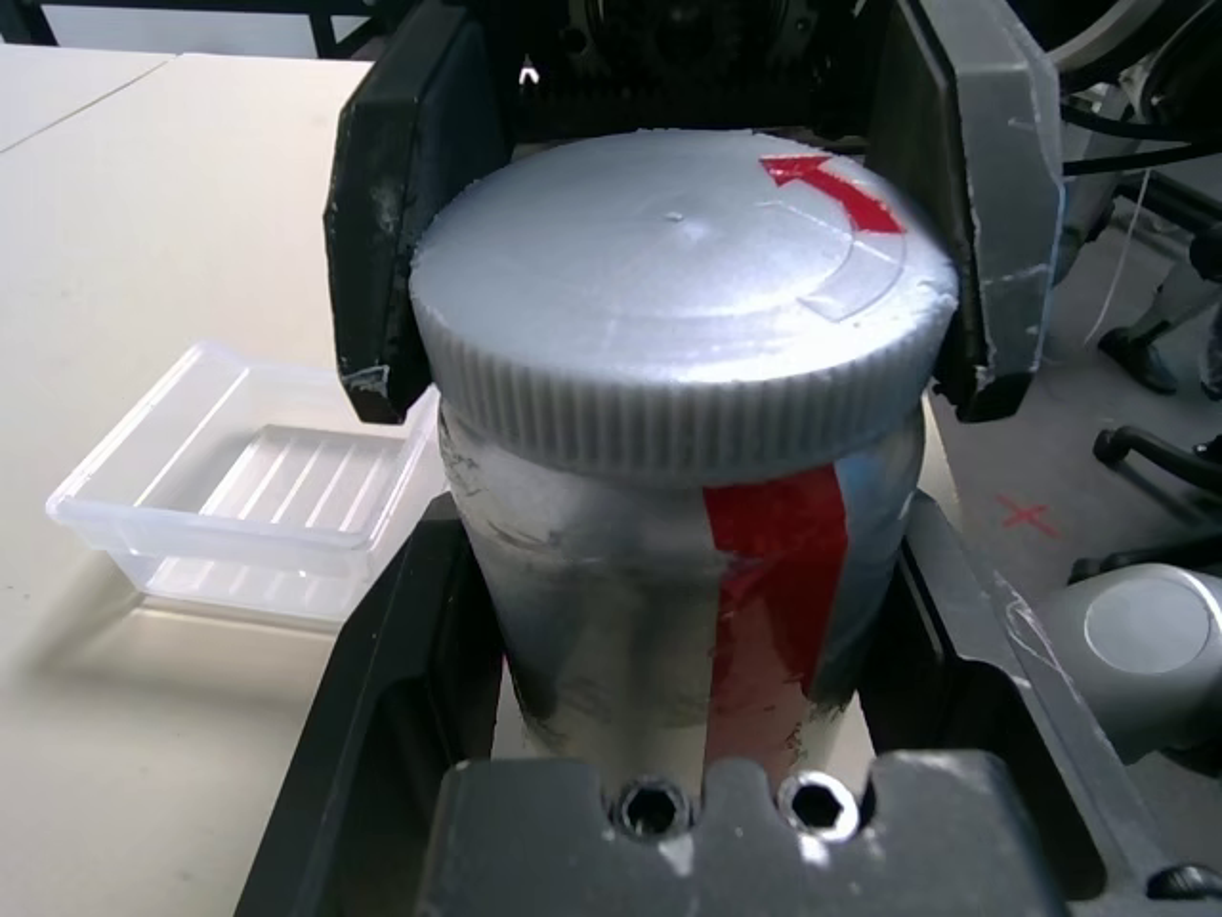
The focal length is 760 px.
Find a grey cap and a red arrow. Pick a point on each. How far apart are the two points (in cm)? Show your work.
Grey cap: pixel (694, 306), depth ≈ 7.0 cm
Red arrow: pixel (867, 214), depth ≈ 8.1 cm
Gap in the image plane ≈ 2.3 cm
Depth gap = 8.1 − 7.0 = 1.1 cm
Straight-line distance = √(gap in the image plane² + depth gap²) = √(2.3² + 1.1²) = 2.5 cm
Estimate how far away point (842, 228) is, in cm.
8.0
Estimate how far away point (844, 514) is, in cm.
7.2
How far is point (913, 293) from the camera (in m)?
0.071
